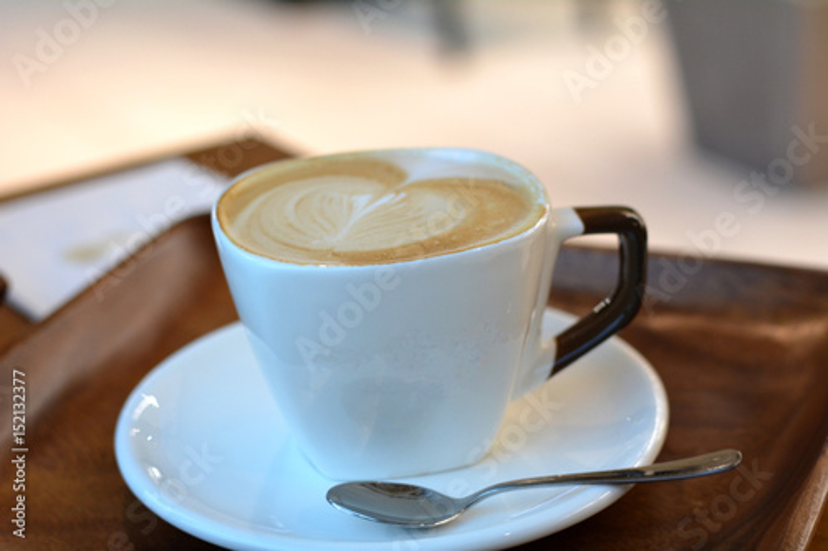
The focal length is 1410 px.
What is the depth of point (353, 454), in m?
0.363
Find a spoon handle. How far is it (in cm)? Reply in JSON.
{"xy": [626, 474], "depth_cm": 33.8}
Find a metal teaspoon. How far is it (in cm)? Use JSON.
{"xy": [447, 507], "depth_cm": 34.0}
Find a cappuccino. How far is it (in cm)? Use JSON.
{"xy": [373, 209], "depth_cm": 37.3}
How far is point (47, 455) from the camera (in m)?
0.388
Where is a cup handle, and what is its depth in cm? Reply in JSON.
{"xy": [625, 287], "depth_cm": 37.6}
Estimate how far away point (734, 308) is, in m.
0.439
